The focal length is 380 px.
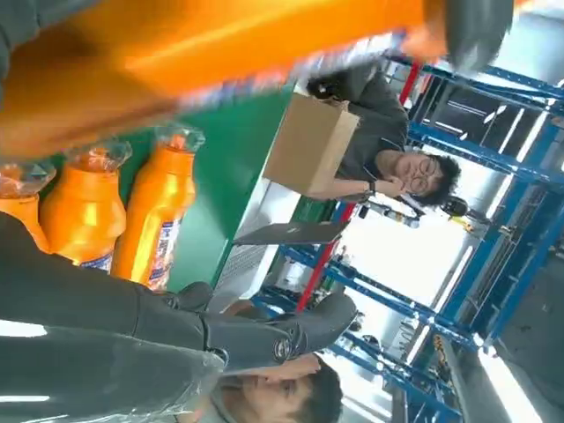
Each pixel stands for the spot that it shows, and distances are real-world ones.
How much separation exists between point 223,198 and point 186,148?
31.1 centimetres

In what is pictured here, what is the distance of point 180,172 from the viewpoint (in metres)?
0.450

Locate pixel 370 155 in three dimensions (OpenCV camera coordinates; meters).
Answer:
(0.350, -0.224, 1.548)

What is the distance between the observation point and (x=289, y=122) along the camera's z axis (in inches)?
34.95

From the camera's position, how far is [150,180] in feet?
1.438

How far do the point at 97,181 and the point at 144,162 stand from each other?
0.432 ft

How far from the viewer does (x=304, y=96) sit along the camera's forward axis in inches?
34.29

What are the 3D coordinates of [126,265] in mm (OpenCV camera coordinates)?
(-188, 65, 446)

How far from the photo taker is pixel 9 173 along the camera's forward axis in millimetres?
257

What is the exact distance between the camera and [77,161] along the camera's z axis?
33.0cm

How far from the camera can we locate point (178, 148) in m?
0.442

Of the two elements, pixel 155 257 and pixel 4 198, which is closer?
pixel 4 198

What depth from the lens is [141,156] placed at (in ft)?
1.482

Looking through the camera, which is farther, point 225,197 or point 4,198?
point 225,197

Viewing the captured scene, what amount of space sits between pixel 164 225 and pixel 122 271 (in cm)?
7.6

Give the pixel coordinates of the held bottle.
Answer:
[176,53]

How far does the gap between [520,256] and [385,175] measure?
5.628 ft

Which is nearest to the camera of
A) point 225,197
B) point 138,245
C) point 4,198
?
point 4,198
